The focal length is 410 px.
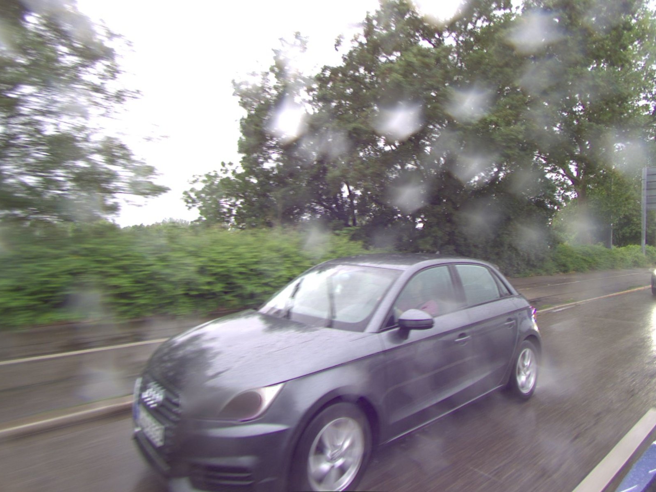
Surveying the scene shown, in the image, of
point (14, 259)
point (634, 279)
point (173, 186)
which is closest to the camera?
point (14, 259)

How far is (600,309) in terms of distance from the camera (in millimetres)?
9510

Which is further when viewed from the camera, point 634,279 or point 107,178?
point 634,279

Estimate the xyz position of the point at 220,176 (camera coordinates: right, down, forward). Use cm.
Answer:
(-503, -314, 1922)

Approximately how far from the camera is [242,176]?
748 inches

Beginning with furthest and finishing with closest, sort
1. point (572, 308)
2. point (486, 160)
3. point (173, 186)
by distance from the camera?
point (486, 160)
point (572, 308)
point (173, 186)

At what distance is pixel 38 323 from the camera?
663 cm

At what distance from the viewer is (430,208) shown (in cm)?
1353

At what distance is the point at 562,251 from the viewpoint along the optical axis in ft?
71.2

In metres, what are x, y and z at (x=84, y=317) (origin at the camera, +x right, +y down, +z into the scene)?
(-4.15, 1.17, 7.09)

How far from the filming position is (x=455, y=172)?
48.2 feet

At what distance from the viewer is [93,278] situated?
22.9ft

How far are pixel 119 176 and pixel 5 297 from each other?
10.1 feet

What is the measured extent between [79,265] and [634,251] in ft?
124

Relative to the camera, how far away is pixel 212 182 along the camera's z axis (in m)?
19.3

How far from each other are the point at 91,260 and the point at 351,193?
913 centimetres

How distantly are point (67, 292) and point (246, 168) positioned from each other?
1119 centimetres

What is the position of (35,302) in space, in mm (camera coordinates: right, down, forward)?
(-4619, 860, 6576)

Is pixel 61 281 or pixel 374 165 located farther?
pixel 374 165

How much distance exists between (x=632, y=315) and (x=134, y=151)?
12292mm

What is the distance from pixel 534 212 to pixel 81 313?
59.0 feet

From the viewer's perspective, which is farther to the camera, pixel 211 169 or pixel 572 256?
pixel 572 256

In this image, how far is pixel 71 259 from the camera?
700 cm
